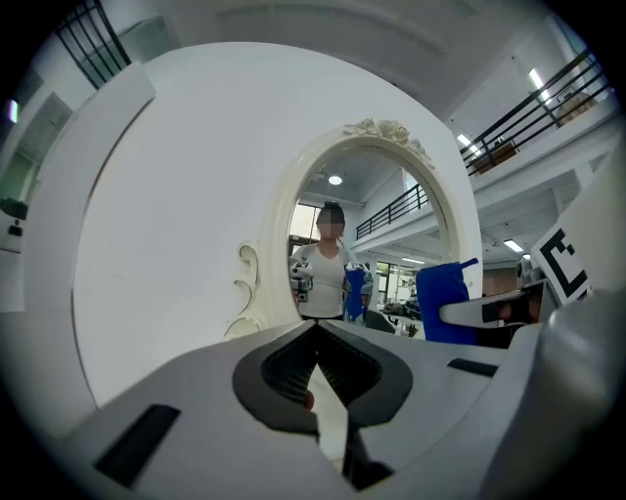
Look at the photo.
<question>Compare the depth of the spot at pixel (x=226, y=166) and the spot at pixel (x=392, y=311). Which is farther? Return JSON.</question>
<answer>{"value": "spot at pixel (x=392, y=311)"}</answer>
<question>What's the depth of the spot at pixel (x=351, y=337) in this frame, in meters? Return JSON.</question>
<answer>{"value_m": 0.079}</answer>
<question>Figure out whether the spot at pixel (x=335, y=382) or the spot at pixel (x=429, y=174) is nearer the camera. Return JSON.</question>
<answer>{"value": "spot at pixel (x=335, y=382)"}</answer>
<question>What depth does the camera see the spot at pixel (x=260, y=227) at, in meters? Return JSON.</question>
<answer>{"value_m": 0.256}</answer>
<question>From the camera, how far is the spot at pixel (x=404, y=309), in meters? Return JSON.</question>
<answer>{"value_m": 1.851}</answer>
